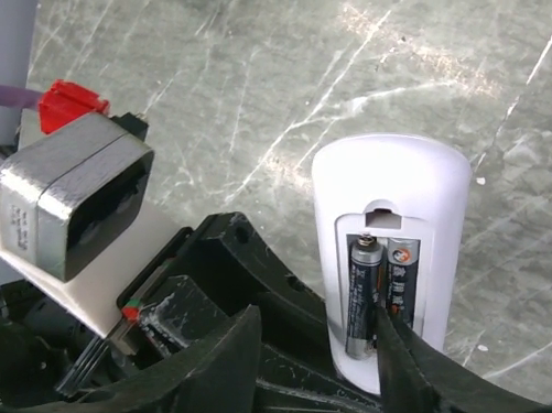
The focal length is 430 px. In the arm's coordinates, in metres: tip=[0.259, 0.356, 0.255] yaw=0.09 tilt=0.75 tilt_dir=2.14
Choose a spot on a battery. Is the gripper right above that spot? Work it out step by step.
Battery: pixel (366, 250)
Spot straight below the gripper: (324, 309)
Gap right in the picture ≈ 0.020 m
Gap up in the picture ≈ 0.026 m
Picture right, in the arm's axes = (cos(yaw), sin(yaw)) = (cos(0.09), sin(0.09)) = (0.996, 0.090)
Picture up, in the arm's axes = (-sin(yaw), cos(yaw)) = (-0.090, 0.996)
Move = gap right × picture right + gap up × picture up = 0.020 × (0.996, 0.090) + 0.026 × (-0.090, 0.996) = (0.018, 0.028) m
Goal = tip + move = (0.259, 0.356) + (0.018, 0.028) = (0.277, 0.384) m
Distance to move = √(0.018² + 0.028²) = 0.033 m
Lined up (within 0.02 m)? 0.033 ≥ 0.02, so no
